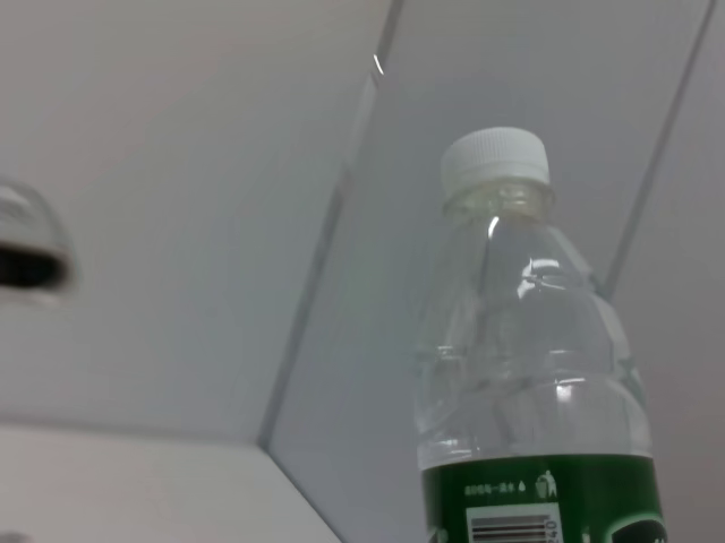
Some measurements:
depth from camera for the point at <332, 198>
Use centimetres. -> 82.8 centimetres
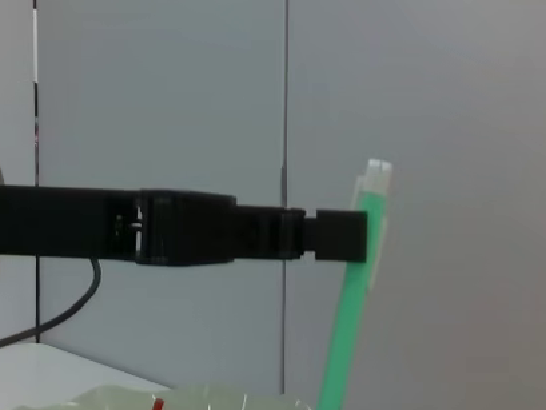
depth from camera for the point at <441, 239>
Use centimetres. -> 54.3 centimetres
